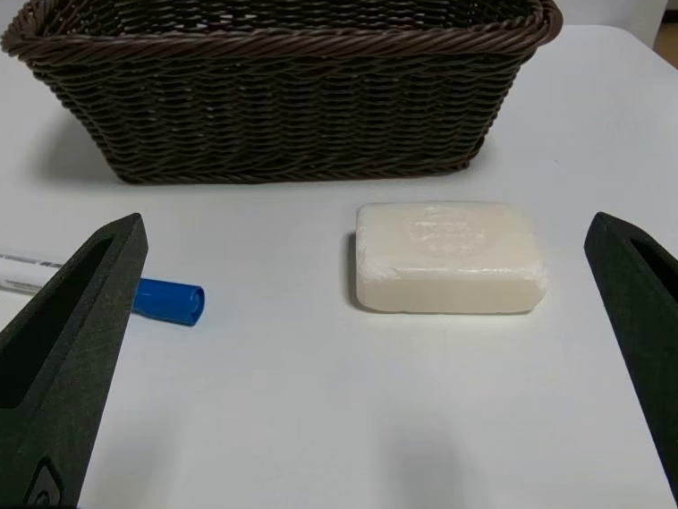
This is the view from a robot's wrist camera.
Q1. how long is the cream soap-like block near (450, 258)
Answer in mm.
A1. 86 millimetres

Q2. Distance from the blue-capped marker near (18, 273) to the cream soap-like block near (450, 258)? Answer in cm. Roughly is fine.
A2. 21 centimetres

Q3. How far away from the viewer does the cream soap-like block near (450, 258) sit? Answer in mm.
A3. 266 millimetres

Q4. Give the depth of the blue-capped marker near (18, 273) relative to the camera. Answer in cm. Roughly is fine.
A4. 29 centimetres

